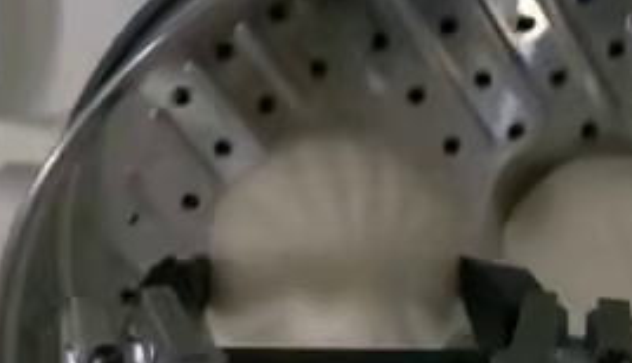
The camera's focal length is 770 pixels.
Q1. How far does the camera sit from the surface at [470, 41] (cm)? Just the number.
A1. 27.4

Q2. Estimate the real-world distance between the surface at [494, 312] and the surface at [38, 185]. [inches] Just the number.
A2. 4.9

